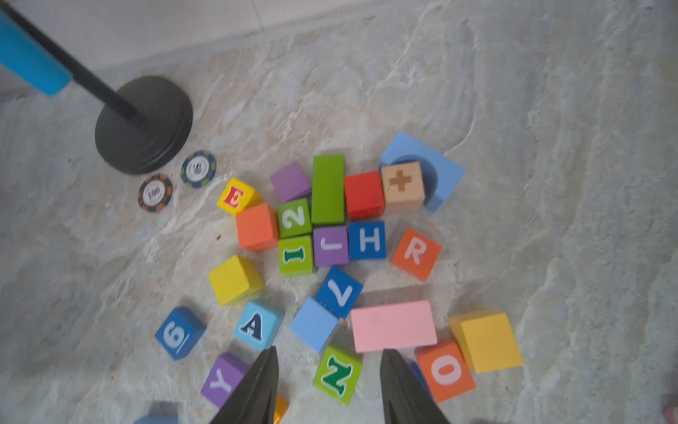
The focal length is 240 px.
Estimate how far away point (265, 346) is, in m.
0.192
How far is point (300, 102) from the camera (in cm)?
26.3
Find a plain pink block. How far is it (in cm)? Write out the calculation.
Position in the image: (399, 325)
Edges: (353, 331), (433, 322)
Apparent size = sqrt((433 - 353)^2 + (331 - 322)^2) = 81 px
Actual size ≈ 6.1 cm
Depth = focal length * actual size / apparent size = 240 * 6.1 / 81 = 18.1 cm
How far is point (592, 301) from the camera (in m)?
0.178
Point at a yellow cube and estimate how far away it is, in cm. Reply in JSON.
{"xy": [481, 330], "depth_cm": 15.9}
